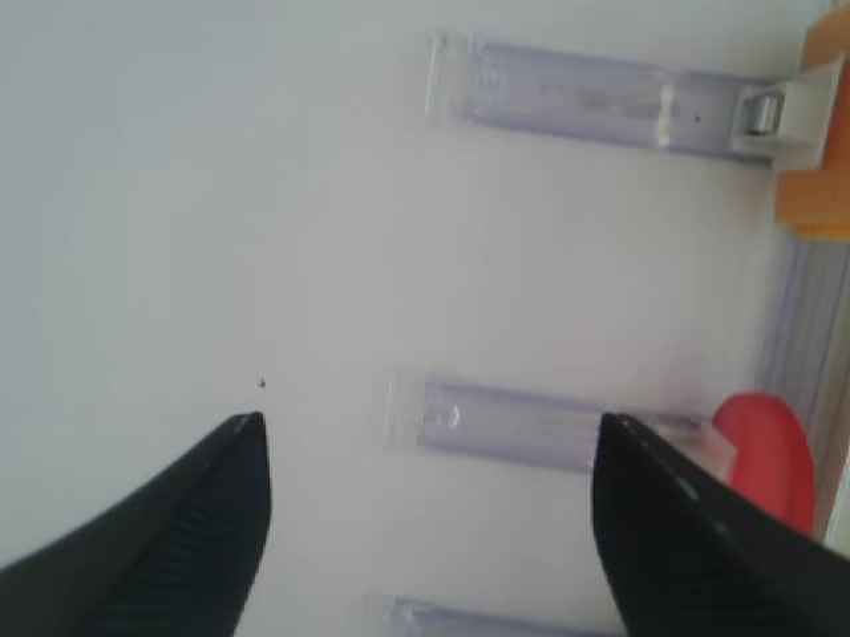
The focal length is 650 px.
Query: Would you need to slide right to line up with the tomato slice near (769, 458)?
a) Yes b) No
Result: a)
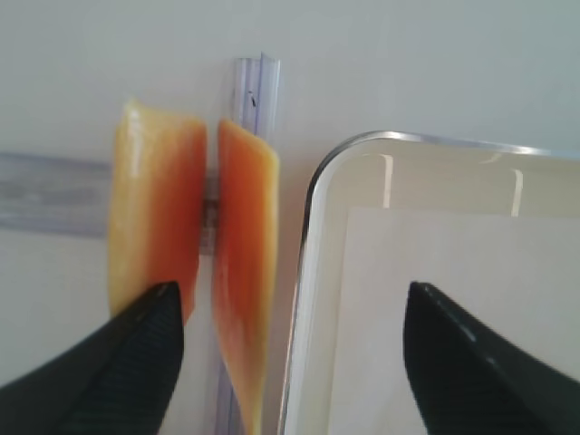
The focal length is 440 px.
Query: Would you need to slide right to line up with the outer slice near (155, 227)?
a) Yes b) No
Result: b)
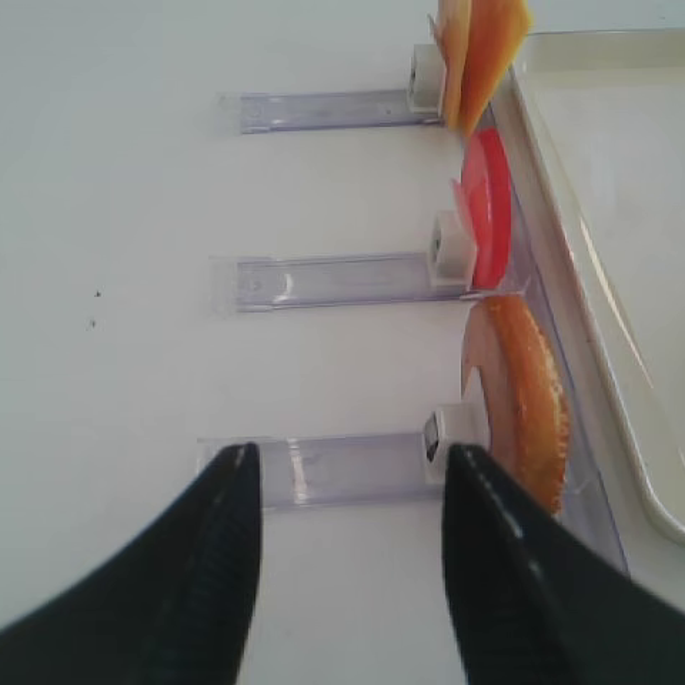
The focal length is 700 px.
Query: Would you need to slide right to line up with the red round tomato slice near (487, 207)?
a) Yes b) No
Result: a)
